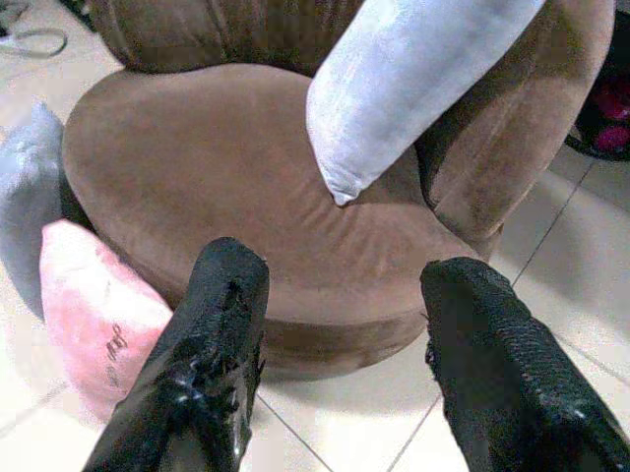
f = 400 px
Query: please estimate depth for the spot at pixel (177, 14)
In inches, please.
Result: 30 inches, roughly.
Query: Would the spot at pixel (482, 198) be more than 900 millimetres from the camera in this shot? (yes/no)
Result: no
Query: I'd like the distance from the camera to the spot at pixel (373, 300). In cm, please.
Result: Around 53 centimetres.
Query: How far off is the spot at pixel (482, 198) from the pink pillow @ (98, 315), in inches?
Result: I'd say 21 inches.
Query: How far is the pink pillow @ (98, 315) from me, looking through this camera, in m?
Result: 0.52 metres or so.
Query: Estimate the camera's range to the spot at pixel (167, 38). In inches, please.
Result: Maybe 30 inches.
